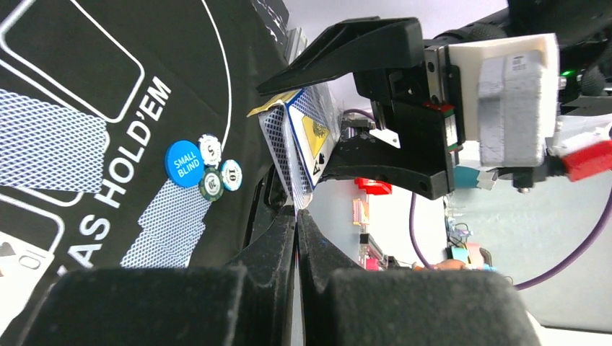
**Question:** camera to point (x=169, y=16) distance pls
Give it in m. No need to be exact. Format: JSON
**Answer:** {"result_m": 0.33}

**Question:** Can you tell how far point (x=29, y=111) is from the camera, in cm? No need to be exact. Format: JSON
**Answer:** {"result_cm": 21}

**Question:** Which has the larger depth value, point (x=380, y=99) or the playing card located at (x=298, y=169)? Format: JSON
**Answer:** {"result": "point (x=380, y=99)"}

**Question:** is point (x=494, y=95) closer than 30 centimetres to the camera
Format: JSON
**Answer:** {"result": true}

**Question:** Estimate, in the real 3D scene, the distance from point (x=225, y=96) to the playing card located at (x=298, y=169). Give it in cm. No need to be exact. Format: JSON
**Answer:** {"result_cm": 25}

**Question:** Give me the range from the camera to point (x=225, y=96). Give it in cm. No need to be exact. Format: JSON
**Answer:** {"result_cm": 41}

